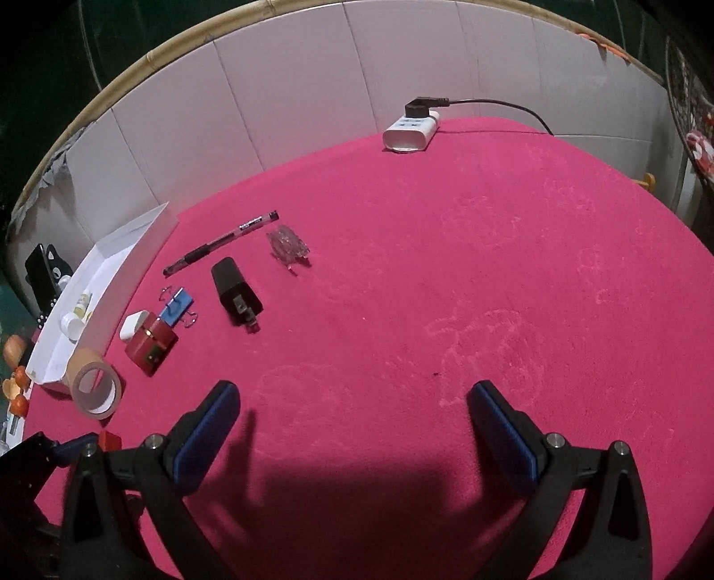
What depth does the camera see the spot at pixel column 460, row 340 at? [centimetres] approximately 13.1 centimetres
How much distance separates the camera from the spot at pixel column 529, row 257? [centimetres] approximately 15.2 centimetres
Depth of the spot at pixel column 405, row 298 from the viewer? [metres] approximately 0.157 metres
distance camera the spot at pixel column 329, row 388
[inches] approximately 5.2 inches
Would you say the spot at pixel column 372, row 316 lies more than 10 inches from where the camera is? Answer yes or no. no
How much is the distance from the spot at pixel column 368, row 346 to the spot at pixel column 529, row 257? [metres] approximately 0.119 metres
